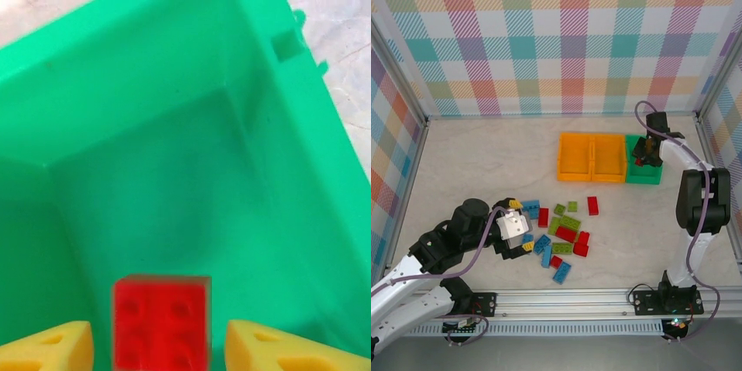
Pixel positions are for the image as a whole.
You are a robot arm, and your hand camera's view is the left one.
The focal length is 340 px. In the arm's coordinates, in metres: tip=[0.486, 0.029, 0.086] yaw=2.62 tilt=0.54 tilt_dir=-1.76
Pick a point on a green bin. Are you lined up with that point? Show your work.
Green bin: pixel (140, 173)
Where the gripper would land: (185, 291)
Error right in the image ≈ -0.021 m
Error up in the image ≈ 0.056 m
Image right, in the arm's axes = (cos(yaw), sin(yaw)) = (cos(2.62), sin(2.62)) = (-0.867, 0.498)
Image up, in the arm's axes = (-sin(yaw), cos(yaw)) = (-0.498, -0.867)
Move = error right × image right + error up × image up = -0.021 × (-0.867, 0.498) + 0.056 × (-0.498, -0.867) = (-0.010, -0.059) m
Target = tip + move = (0.486, 0.029) + (-0.010, -0.059) = (0.476, -0.030) m
Length of the move = √((-0.010)² + (-0.059)²) = 0.060 m
Lined up (within 0.02 m)? 0.060 ≥ 0.02, so no
